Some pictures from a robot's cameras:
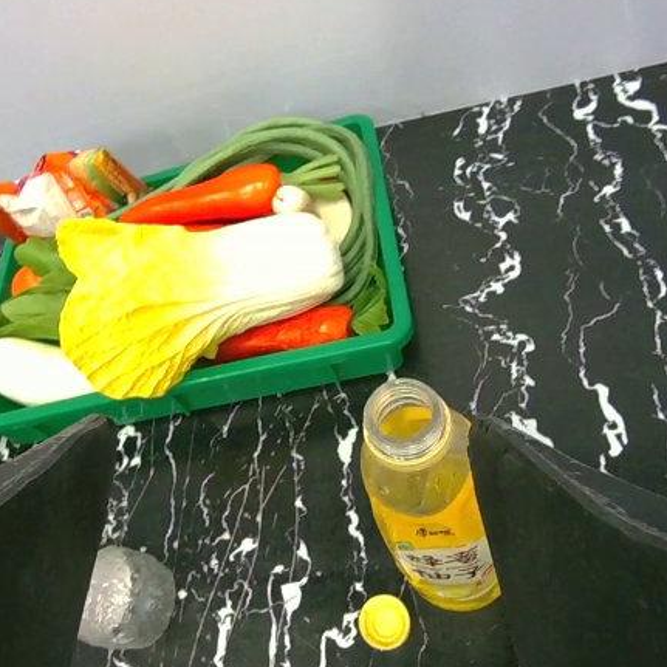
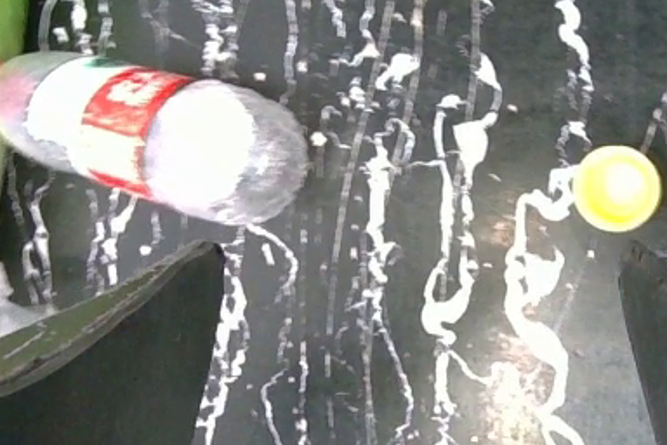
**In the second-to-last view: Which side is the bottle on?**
left

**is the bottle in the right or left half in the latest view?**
left

